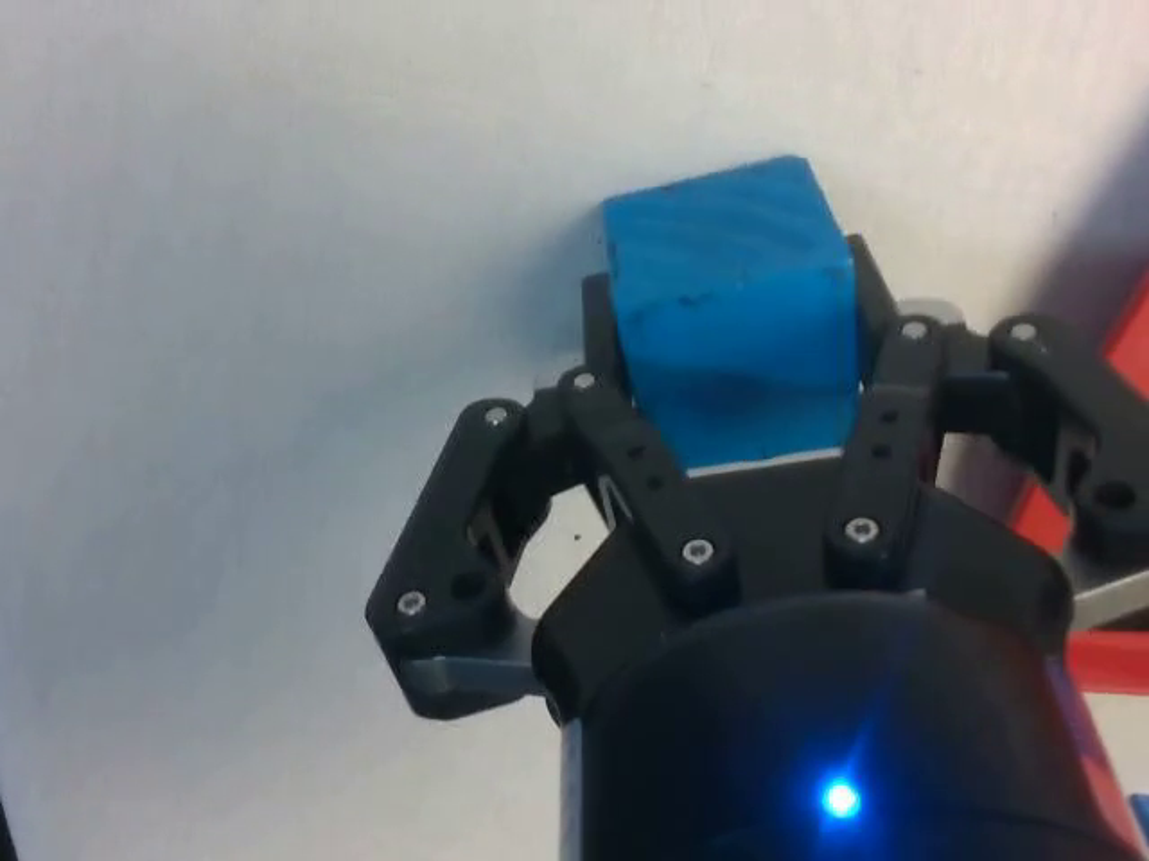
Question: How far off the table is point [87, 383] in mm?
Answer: 0

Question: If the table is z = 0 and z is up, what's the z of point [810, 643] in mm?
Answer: 167

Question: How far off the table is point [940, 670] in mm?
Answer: 173

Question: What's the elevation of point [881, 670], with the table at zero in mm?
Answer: 172

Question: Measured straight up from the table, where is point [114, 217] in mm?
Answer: 0

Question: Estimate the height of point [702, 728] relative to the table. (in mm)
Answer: 174

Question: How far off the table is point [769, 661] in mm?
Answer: 168

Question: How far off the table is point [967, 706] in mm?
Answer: 177

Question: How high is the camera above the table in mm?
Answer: 245

